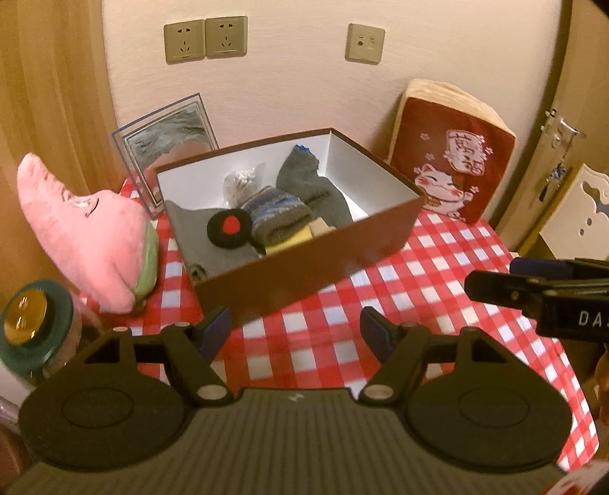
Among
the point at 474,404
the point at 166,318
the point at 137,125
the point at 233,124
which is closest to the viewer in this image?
the point at 474,404

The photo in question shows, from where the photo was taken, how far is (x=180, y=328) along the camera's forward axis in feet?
0.314

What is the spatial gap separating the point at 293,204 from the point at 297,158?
136mm

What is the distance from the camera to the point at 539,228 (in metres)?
0.860

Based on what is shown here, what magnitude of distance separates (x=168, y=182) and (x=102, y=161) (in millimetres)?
203

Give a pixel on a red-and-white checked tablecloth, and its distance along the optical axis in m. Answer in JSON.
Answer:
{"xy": [438, 274], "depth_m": 0.434}

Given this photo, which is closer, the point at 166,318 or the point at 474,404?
the point at 474,404

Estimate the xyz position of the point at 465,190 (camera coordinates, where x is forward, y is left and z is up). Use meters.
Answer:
(0.487, -0.338, 0.103)

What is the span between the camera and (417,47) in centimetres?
51.0

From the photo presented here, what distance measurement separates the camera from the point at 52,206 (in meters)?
0.242

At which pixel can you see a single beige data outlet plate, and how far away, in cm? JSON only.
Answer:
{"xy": [364, 43], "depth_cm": 49.5}

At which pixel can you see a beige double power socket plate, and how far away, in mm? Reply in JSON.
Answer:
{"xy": [206, 38], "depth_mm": 442}

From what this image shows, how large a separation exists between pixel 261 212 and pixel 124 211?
0.661 feet

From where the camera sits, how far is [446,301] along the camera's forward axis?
397mm

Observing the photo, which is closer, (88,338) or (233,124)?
(88,338)

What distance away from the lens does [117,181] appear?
537mm

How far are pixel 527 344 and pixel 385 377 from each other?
46.6 centimetres

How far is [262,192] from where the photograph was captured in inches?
19.21

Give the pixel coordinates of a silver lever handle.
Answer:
[562, 128]

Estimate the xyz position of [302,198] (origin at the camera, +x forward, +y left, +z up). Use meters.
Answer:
(0.482, -0.012, 0.075)

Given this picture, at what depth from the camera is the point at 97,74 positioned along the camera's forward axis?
386 mm
